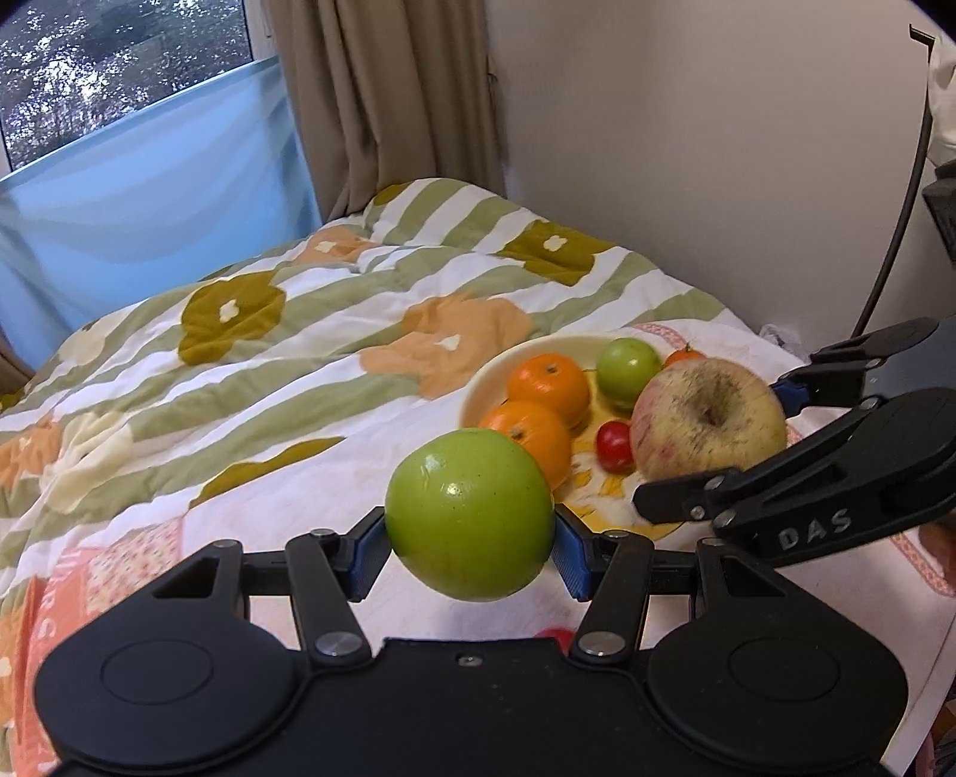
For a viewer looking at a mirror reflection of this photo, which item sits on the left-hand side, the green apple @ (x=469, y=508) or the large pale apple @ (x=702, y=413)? the large pale apple
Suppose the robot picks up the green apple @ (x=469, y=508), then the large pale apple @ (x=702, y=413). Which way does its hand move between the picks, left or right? right
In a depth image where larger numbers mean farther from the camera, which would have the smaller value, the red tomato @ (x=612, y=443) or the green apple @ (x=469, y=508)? the green apple
